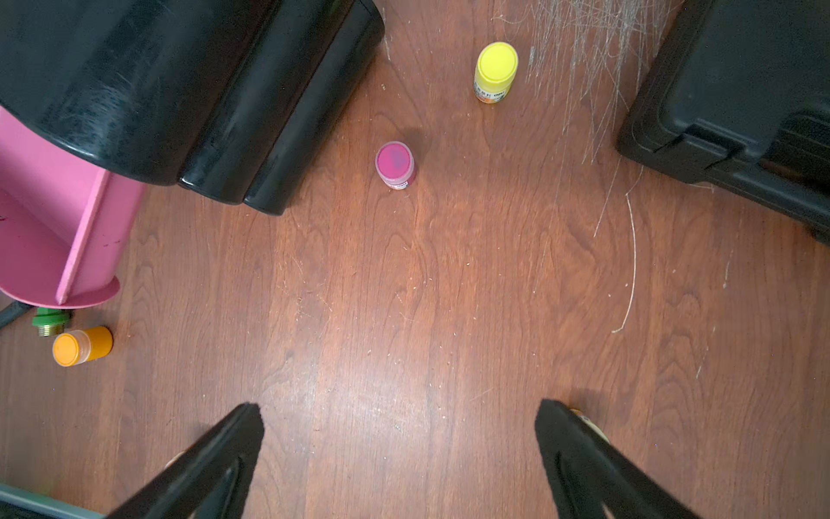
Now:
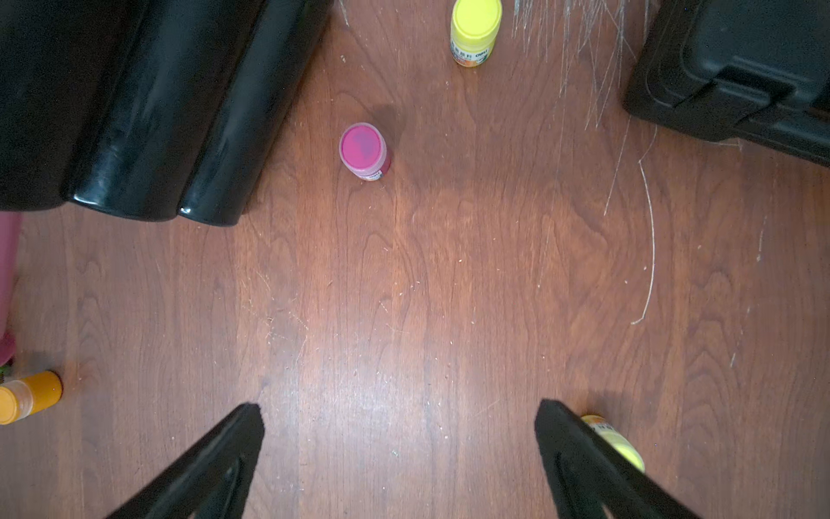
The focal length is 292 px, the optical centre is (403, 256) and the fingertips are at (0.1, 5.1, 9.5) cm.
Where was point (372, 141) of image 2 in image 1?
[403, 157]
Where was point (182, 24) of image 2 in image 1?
[273, 57]
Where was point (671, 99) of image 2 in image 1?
[651, 146]
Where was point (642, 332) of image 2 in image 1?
[620, 340]
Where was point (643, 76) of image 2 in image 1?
[630, 124]
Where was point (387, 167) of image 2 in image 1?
[412, 179]
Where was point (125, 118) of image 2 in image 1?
[225, 125]
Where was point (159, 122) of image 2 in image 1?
[244, 130]
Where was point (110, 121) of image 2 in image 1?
[215, 126]
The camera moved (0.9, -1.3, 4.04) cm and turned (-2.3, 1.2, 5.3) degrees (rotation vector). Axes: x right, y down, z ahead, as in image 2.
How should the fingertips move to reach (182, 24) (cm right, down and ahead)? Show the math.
In image 1: (273, 57)
Lens distortion: small
Corrected for the turn = (273, 57) rotated by (2.3, -1.2, -5.3) degrees = (243, 51)
Shift in x = 243 − 182 = 61 px
Pixels from centre = 243 − 403 = -160 px
Depth = (focal length × move right − pixels from centre × move ahead) ÷ shift = (292 × 0.9 − (-160) × 4.04) ÷ 61 = (262.8 − (-646.4)) ÷ 61 = 909.2 ÷ 61 = 14.9 cm
Right of the camera ≈ -11.3 cm
Down from the camera ≈ -11.1 cm
Offset = (right, down, depth) − fingertips = (-11.3, -11.1, 14.9) − (0.1, 5.1, 9.5) = (-11.4, -16.2, 5.4) cm
If I closed now, would that point be between the fingertips? no
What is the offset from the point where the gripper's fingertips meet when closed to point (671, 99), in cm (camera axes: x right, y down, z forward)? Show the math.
In image 1: (651, 146)
Lens distortion: small
Corrected for the turn = (651, 146) rotated by (2.3, -1.2, -5.3) degrees = (633, 112)
Shift in x = 633 − 671 = -38 px
Pixels from centre = 633 − 403 = 230 px
Depth = (focal length × move right − pixels from centre × move ahead) ÷ shift = (292 × 0.9 − 230 × 4.04) ÷ (-38) = (262.8 − 929.2) ÷ (-38) = -666.4 ÷ (-38) = 17.5 cm
Right of the camera ≈ 16.2 cm
Down from the camera ≈ -8.8 cm
Offset = (right, down, depth) − fingertips = (16.2, -8.8, 17.5) − (0.1, 5.1, 9.5) = (16.1, -13.9, 8.0) cm
If I closed now, would that point be between the fingertips? no
